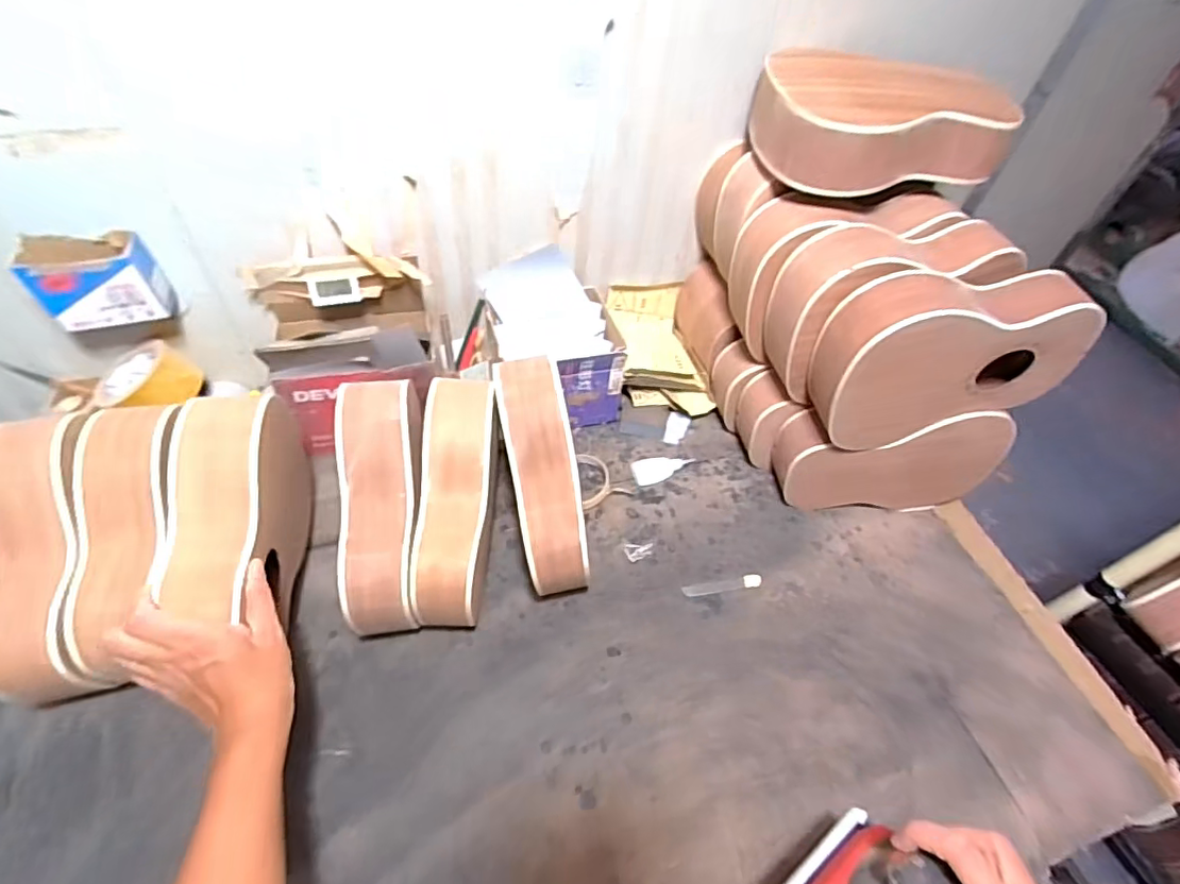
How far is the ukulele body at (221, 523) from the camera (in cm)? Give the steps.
Endpoints: (259, 395), (223, 623)
True size ≈ 22.6 cm
Size in pixels = √((259 - 223)² + (623 - 395)²) = 231 px
Focal length ≈ 590 px
Distance = focal length × true size / size in pixels = 590 × 22.6 / 231 = 57.7 cm
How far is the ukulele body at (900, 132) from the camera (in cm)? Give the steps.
Endpoints: (749, 108), (1010, 146)
True size ≈ 29.3 cm
Size in pixels = √((1010 - 749)² + (146 - 108)²) = 264 px
Distance = focal length × true size / size in pixels = 590 × 29.3 / 264 = 65.5 cm
